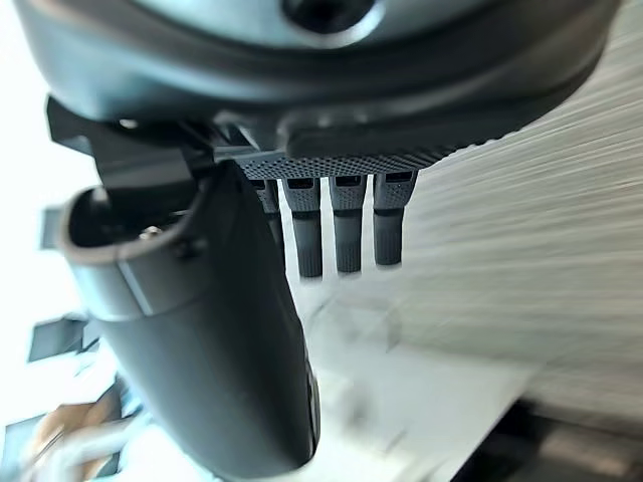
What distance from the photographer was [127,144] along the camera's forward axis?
0.152ft

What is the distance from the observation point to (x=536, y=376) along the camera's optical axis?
0.595 m

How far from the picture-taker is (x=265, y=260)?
0.055m

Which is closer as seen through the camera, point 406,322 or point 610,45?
point 610,45

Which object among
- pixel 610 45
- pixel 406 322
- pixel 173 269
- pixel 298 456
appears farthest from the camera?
pixel 406 322

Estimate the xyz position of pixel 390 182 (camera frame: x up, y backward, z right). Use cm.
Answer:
(2.6, -12.0, 2.4)

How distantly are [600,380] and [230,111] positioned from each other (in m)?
0.720

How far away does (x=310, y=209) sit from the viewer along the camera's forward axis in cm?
13.5

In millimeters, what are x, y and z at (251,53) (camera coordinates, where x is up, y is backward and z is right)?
(26, -41, -10)

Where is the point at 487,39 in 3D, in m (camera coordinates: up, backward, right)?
(0.029, -0.042, 0.022)

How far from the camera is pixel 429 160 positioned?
89 millimetres

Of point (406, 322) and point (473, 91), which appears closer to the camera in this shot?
point (473, 91)

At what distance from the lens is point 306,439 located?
7.5 centimetres

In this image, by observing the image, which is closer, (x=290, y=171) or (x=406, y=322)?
(x=290, y=171)

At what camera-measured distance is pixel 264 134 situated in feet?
0.178

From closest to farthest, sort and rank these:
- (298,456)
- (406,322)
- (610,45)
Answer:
(298,456), (610,45), (406,322)

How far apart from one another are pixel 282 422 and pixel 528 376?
0.710m

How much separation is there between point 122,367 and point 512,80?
77 millimetres

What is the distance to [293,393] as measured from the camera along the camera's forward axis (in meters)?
0.068

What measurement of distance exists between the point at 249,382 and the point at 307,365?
33 mm

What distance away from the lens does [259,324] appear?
54 millimetres

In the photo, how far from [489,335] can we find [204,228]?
747 mm

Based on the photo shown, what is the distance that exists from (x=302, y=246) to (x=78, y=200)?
0.339ft
